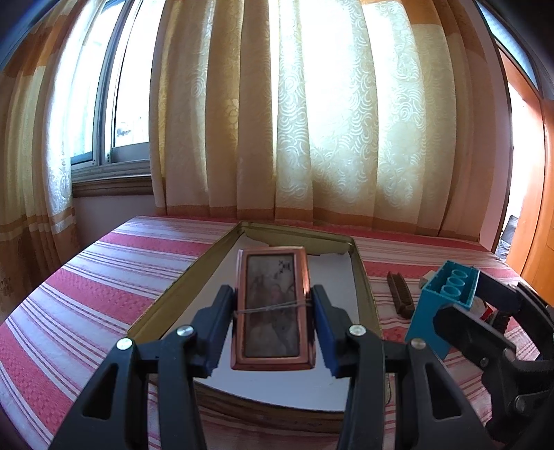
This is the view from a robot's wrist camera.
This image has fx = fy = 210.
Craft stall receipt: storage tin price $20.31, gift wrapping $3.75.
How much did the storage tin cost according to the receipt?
$20.31

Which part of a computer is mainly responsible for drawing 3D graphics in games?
The graphics card (GPU)

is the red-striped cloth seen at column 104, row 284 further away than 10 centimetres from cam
yes

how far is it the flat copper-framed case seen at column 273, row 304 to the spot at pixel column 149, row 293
21.4 centimetres

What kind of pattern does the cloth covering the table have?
It has a pattern of stripes.

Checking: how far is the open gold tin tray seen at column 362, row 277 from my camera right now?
24.1 centimetres

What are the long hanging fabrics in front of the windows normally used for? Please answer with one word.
Shading

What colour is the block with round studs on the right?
The block is teal blue.

